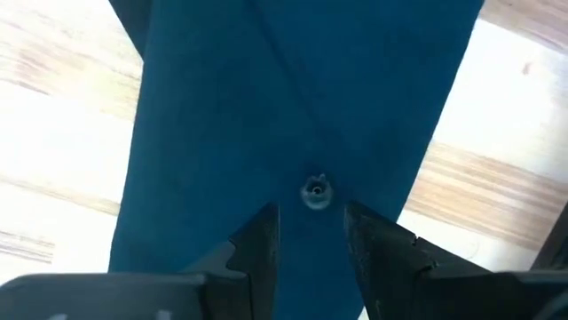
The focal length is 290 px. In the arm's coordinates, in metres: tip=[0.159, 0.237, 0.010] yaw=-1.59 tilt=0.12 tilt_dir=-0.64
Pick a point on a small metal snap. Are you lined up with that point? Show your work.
Small metal snap: pixel (315, 192)
Where the gripper would land: (305, 190)
Offset right in the picture ≈ 0.005 m
Offset up in the picture ≈ -0.001 m
Picture right, in the arm's axes = (cos(yaw), sin(yaw)) = (cos(-1.59), sin(-1.59)) = (-0.019, -1.000)
Picture up, in the arm's axes = (-sin(yaw), cos(yaw)) = (1.000, -0.019)
Move = offset right × picture right + offset up × picture up = 0.005 × (-0.019, -1.000) + (-0.001) × (1.000, -0.019) = (-0.001, -0.005) m
New position = tip + move = (0.159, 0.237) + (-0.001, -0.005) = (0.158, 0.232) m
Distance to move = √((-0.001)² + (-0.005)²) = 0.005 m
Lined up (within 0.02 m)? 0.005 < 0.02, so yes
